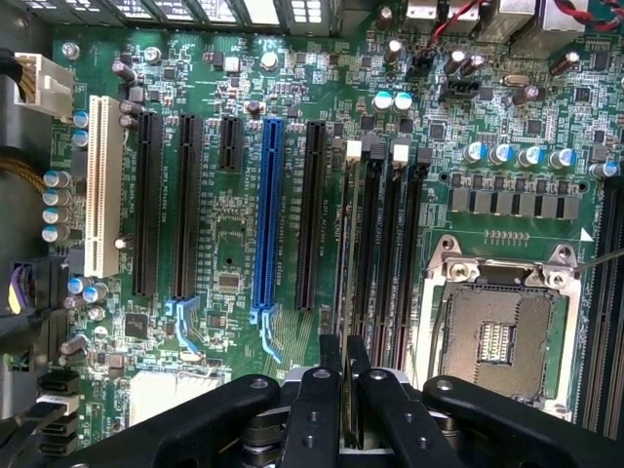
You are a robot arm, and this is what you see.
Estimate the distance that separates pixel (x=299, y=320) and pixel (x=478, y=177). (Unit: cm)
About 11.2 centimetres.
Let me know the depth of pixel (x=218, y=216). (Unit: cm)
About 19.4 centimetres.
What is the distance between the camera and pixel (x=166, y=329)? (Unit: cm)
About 19.9 centimetres.
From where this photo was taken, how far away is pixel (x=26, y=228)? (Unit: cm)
About 18.9 centimetres.
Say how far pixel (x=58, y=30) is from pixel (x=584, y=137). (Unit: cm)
About 26.4 centimetres.
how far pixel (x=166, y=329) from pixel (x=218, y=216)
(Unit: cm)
About 6.5 centimetres.
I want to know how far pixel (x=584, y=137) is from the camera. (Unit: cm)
About 18.2 centimetres.
